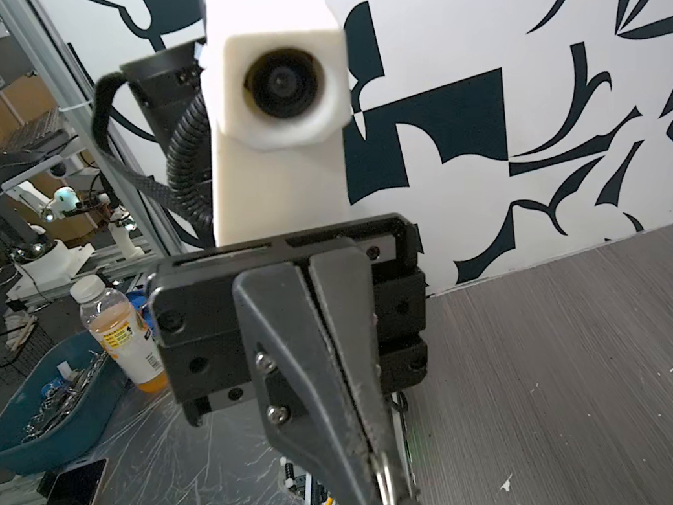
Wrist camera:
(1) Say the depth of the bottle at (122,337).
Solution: Around 0.700m.
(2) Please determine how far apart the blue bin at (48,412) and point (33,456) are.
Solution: roughly 0.128m
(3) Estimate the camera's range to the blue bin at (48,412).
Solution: About 0.770m.
